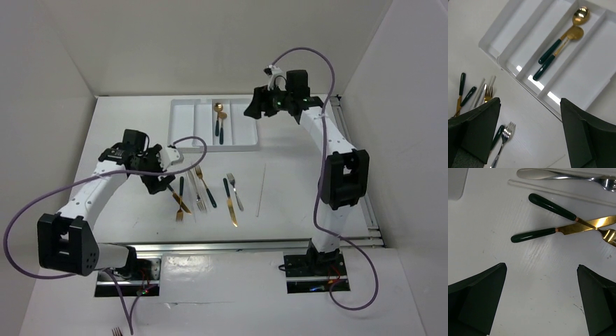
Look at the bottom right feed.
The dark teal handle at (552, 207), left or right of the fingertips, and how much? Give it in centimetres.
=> 1.4 centimeters to the right
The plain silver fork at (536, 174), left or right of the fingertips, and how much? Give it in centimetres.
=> 1.2 centimeters to the left
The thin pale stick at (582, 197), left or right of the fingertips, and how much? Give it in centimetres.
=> 6.2 centimeters to the right
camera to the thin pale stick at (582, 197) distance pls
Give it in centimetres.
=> ~22.2 centimeters
